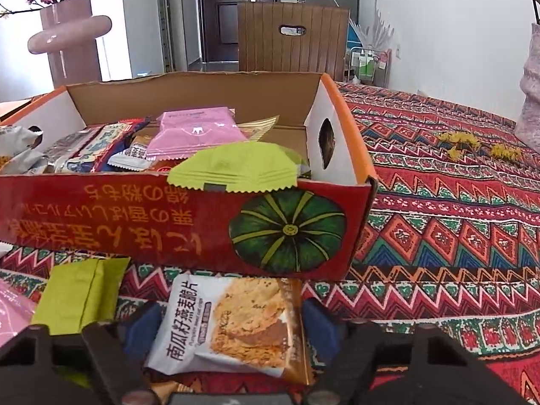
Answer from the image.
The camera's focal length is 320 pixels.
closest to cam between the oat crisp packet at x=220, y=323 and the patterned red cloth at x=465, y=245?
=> The oat crisp packet.
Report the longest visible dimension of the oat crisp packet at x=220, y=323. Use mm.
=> 56 millimeters.
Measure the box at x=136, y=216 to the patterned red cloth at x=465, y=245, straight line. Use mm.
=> 237 millimeters.
